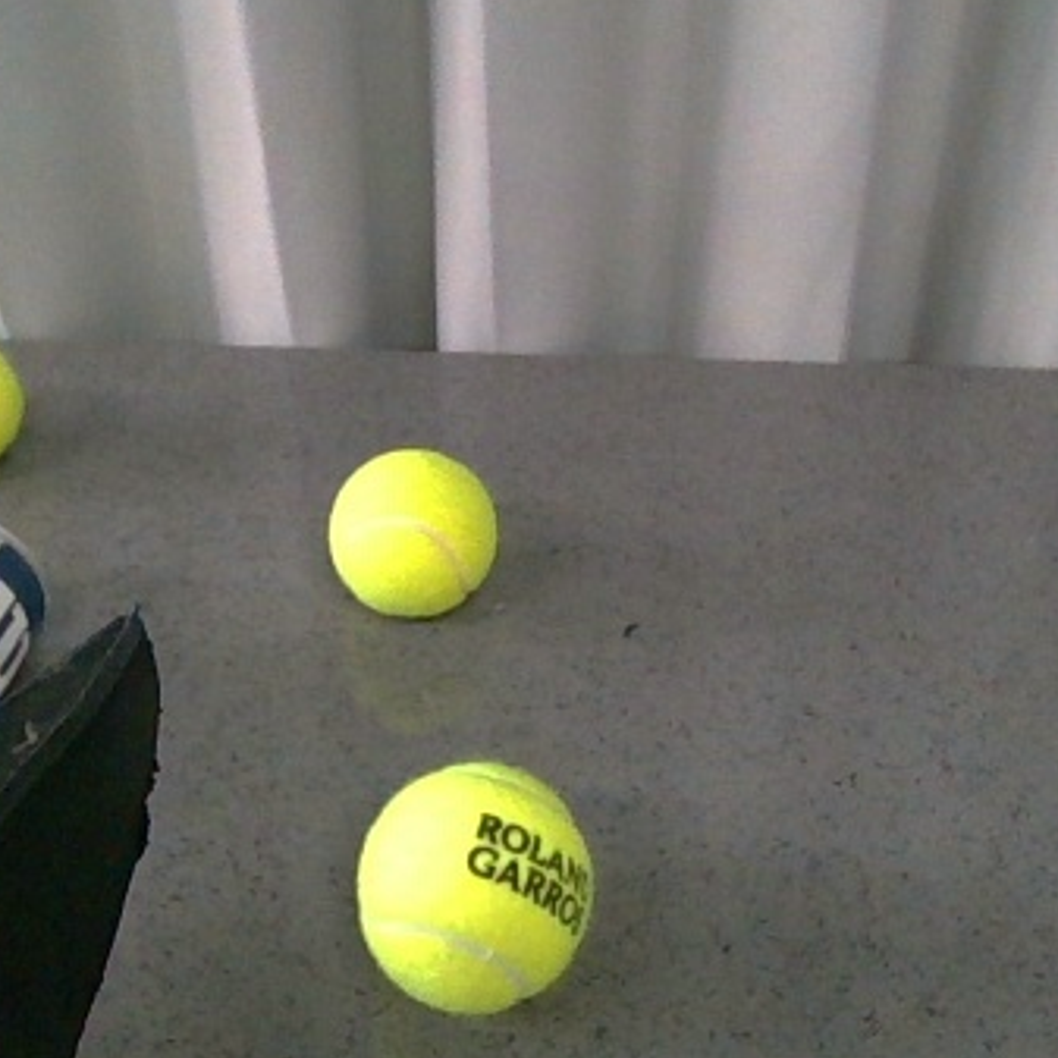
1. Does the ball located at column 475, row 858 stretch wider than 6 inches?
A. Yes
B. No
B
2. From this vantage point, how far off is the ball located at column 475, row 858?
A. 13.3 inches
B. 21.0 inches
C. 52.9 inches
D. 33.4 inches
A
